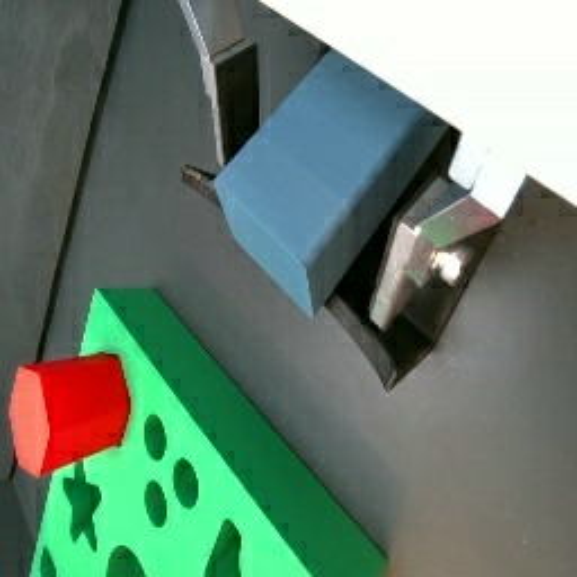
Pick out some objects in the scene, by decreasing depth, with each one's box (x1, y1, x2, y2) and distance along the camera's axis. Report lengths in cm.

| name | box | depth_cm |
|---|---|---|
| red hexagonal block | [9, 354, 131, 476] | 20.3 |
| green shape sorter board | [32, 288, 385, 577] | 20.1 |

